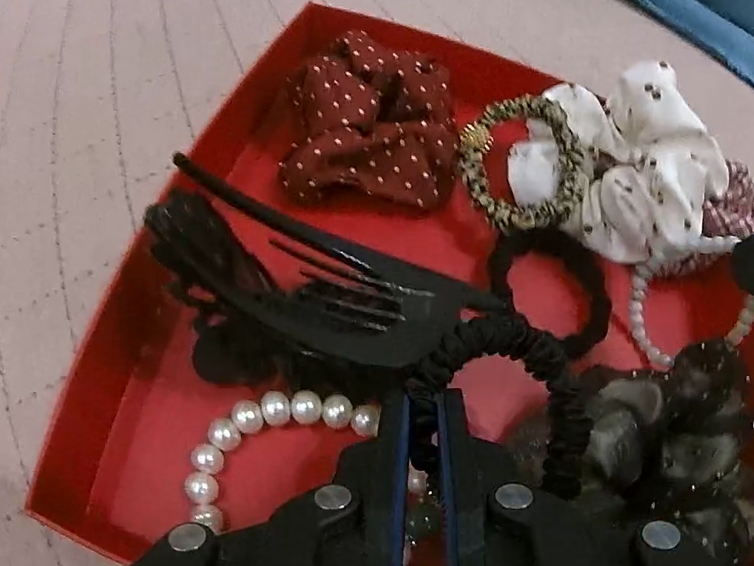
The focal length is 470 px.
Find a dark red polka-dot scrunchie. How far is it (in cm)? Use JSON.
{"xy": [375, 134], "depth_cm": 17.0}
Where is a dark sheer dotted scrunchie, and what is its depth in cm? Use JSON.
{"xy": [683, 434], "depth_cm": 11.6}
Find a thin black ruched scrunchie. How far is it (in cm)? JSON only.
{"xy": [506, 345], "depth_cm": 12.0}
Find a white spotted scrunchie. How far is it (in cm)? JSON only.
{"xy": [629, 166], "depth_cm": 16.9}
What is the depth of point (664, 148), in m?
0.157
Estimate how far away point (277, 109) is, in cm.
19.3
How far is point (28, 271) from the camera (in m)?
0.134
